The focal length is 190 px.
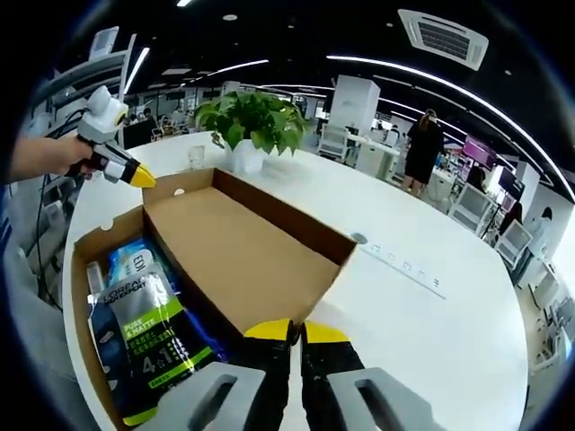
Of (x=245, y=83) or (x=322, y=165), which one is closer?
(x=322, y=165)

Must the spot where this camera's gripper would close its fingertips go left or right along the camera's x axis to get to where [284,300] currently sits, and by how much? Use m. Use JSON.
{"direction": "left", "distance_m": 0.021}

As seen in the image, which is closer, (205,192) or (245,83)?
(205,192)

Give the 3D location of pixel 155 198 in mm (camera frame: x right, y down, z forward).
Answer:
(-235, -55, 255)

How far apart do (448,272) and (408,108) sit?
6741 mm

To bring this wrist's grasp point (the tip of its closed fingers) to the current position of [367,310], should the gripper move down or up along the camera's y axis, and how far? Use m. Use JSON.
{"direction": "down", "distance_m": 0.068}

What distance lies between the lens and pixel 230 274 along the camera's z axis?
0.571 ft

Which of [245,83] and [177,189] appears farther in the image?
[245,83]

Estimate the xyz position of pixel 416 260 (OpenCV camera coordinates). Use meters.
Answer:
(0.289, 0.070, 0.382)

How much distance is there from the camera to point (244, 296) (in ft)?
0.514

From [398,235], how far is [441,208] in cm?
257.6

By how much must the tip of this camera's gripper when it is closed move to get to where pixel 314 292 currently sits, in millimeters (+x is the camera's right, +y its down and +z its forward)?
(7, 2, 44)

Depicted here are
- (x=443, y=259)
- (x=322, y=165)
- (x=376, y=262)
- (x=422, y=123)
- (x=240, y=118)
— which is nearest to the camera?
(x=376, y=262)

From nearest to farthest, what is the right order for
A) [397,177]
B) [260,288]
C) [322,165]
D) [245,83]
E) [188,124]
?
1. [260,288]
2. [322,165]
3. [397,177]
4. [188,124]
5. [245,83]

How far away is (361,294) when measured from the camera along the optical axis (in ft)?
0.947

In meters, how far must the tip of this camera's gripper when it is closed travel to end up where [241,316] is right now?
0.058

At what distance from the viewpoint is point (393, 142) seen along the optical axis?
4.400m

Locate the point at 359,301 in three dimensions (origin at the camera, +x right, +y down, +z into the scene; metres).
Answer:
(0.104, 0.112, 0.277)

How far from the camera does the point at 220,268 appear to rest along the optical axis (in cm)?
17.8

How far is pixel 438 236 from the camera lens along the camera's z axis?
1.665ft

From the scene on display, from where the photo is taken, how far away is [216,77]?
14.718ft

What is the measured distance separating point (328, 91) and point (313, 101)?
0.652 meters

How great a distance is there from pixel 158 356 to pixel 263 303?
0.377 ft

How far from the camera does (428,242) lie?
18.11 inches

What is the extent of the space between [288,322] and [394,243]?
0.411 meters

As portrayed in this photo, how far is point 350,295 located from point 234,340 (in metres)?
0.203

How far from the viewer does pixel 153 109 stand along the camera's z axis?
149.31 inches
